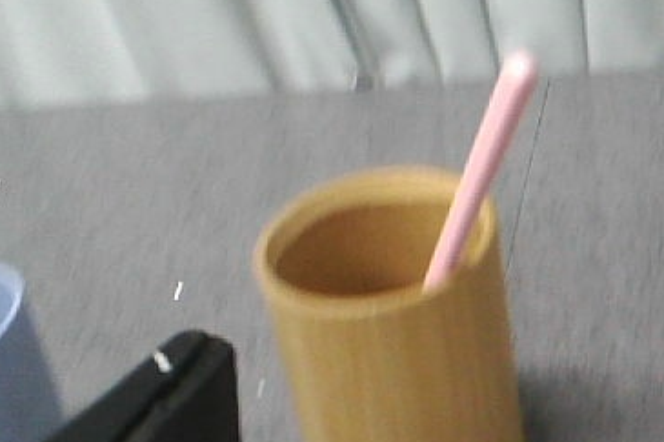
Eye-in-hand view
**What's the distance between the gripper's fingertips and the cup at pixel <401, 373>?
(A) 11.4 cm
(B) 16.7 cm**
B

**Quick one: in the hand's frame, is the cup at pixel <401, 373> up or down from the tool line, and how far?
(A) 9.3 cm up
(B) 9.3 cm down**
B

